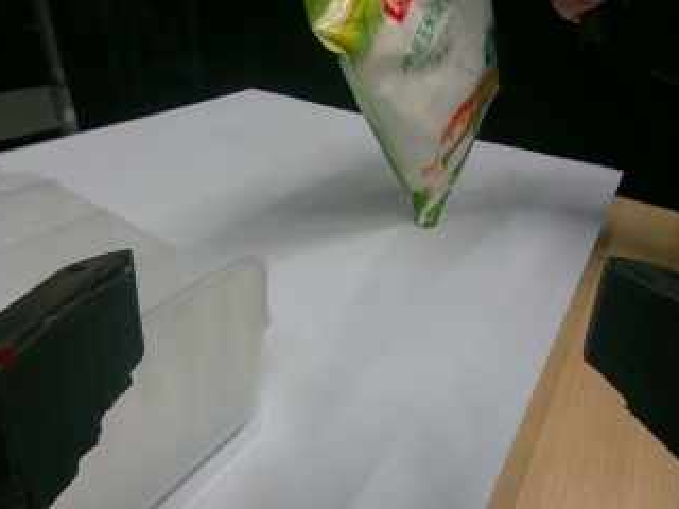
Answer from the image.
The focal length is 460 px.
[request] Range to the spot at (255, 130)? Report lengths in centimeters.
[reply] 53.8 centimeters
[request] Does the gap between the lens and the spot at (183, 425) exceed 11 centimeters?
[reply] yes
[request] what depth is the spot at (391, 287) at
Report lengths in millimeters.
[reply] 288 millimeters
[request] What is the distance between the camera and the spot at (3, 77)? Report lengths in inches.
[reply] 63.8 inches
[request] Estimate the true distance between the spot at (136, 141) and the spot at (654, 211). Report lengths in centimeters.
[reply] 52.6 centimeters
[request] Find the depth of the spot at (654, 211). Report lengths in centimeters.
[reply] 45.3 centimeters
